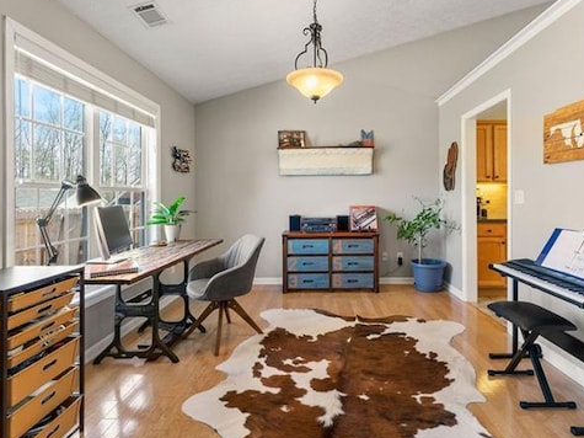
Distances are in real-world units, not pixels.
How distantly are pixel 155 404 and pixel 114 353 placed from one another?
0.93 metres

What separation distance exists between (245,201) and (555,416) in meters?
4.10

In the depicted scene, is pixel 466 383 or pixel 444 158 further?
pixel 444 158

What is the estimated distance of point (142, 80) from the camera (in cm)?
372

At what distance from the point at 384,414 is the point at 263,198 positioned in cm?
357

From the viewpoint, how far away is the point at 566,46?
234 centimetres

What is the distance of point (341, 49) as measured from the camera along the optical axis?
4614 millimetres

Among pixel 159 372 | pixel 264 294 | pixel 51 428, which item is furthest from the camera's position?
pixel 264 294

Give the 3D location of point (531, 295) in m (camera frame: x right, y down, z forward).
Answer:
(1.93, 0.62, 2.88)

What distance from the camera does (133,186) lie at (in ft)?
12.6

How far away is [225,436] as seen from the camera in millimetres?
1937

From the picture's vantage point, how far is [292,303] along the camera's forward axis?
431 centimetres

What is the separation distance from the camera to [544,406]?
6.80 ft

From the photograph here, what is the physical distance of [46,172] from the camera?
2.65 meters

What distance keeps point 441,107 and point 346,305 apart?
9.54 ft

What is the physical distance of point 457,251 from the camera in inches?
172

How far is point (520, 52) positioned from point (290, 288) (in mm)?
3509

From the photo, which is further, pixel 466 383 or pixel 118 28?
pixel 118 28

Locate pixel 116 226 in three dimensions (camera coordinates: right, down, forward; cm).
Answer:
(-133, 6, 291)

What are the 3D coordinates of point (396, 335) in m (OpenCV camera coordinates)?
(0.92, 1.01, 3.21)

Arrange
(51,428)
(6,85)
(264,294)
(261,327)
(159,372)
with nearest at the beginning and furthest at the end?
(51,428), (6,85), (159,372), (261,327), (264,294)

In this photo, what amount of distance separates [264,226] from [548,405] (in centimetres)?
380

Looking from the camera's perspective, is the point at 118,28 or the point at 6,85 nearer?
the point at 6,85
